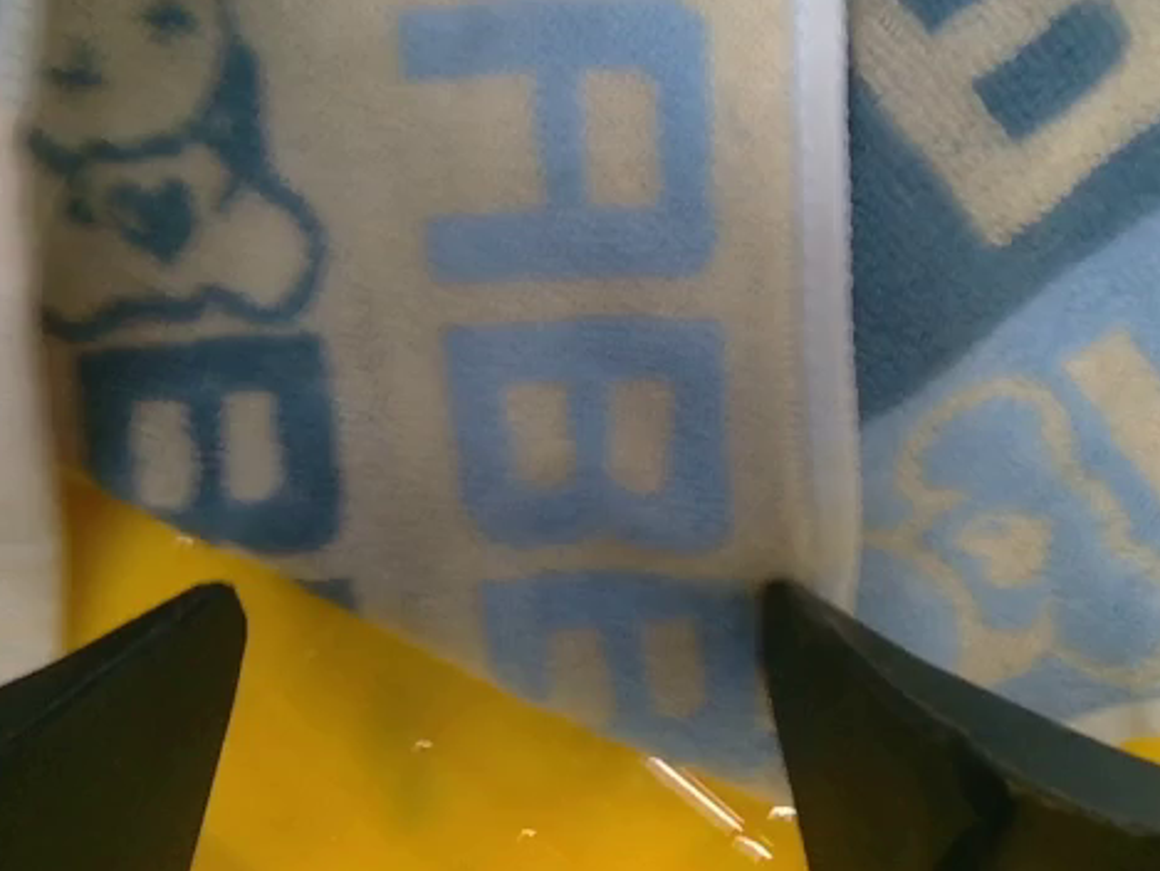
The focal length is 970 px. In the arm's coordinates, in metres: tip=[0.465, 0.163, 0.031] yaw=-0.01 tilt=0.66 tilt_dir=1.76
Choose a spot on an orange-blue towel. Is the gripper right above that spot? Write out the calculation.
Orange-blue towel: at (587, 218)
Going straight down, the gripper lands at: (500, 605)
Error right in the picture ≈ 0.013 m
Error up in the picture ≈ 0.057 m
Picture right, in the arm's axes = (cos(yaw), sin(yaw)) = (cos(-0.01), sin(-0.01)) = (1.000, -0.010)
Picture up, in the arm's axes = (-sin(yaw), cos(yaw)) = (0.010, 1.000)
Move = error right · picture right + error up · picture up = 0.013 · (1.000, -0.010) + 0.057 · (0.010, 1.000) = (0.014, 0.057) m
Goal = tip + move = (0.465, 0.163) + (0.014, 0.057) = (0.479, 0.220) m
Distance to move = √(0.014² + 0.057²) = 0.059 m
Lined up (within 0.02 m)? 0.059 ≥ 0.02, so no
